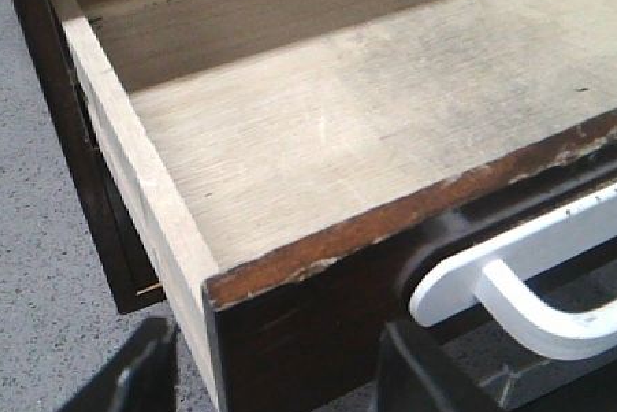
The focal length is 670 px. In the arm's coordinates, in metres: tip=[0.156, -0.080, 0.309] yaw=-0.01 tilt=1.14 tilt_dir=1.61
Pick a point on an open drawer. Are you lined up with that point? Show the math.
Open drawer: pixel (386, 107)
Going straight down, the gripper lands: below the picture
Offset right in the picture: about 0.045 m
Offset up in the picture: about 0.183 m
Picture right, in the arm's axes = (cos(yaw), sin(yaw)) = (cos(-0.01), sin(-0.01)) = (1.000, -0.010)
Picture up, in the arm's axes = (-sin(yaw), cos(yaw)) = (0.010, 1.000)
Move = offset right * picture right + offset up * picture up = 0.045 * (1.000, -0.010) + 0.183 * (0.010, 1.000) = (0.047, 0.183) m
Target = tip + move = (0.156, -0.080) + (0.047, 0.183) = (0.203, 0.103) m
Length of the move = sqrt(0.047^2 + 0.183^2) = 0.189 m
Lined up (within 0.02 m)? 0.189 >= 0.02, so no
